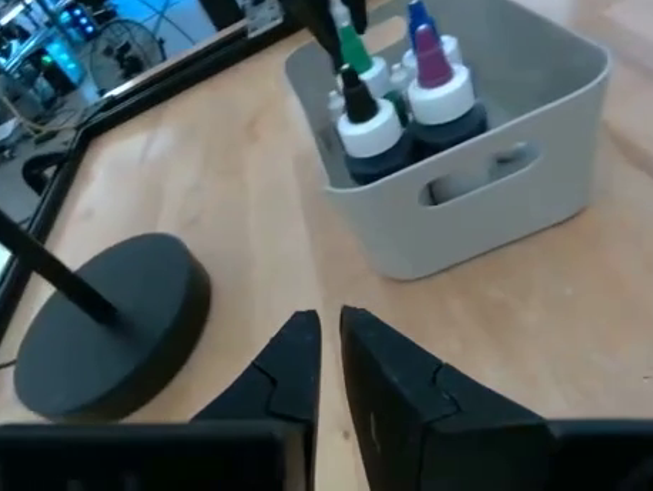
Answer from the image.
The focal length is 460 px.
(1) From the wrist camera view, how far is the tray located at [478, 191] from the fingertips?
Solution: 14.2cm.
